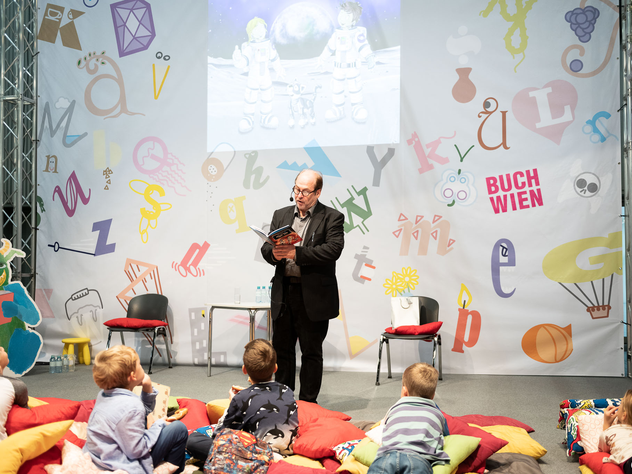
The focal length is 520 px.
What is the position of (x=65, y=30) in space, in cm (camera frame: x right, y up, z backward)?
(-269, 222, -569)

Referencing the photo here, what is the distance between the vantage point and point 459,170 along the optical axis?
15.8 feet

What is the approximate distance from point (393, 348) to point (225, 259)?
1.85 meters

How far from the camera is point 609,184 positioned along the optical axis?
4.55m

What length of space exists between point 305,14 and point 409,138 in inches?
63.1

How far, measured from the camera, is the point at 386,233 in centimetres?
492

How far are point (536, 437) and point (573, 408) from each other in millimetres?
280

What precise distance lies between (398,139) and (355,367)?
219 cm

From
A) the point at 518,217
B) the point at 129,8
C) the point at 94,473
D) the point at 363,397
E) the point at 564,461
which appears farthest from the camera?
the point at 129,8

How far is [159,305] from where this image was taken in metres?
5.23

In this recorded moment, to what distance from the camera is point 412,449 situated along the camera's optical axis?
1.93m

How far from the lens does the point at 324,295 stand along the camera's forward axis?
3166 millimetres

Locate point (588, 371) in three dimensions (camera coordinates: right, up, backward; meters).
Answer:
(2.39, -1.18, -4.54)

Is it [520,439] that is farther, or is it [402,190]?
[402,190]

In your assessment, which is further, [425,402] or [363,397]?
[363,397]

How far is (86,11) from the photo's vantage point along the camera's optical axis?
564 cm

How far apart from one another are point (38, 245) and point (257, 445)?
4577mm

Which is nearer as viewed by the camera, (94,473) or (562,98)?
(94,473)

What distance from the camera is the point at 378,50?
4.96 meters

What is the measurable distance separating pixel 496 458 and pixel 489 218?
2680 mm

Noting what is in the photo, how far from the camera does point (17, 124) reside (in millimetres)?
5412

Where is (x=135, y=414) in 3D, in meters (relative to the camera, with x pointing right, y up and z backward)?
(-0.67, -0.67, -1.98)

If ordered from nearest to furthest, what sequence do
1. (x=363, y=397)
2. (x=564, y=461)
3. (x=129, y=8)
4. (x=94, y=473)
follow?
(x=94, y=473) → (x=564, y=461) → (x=363, y=397) → (x=129, y=8)
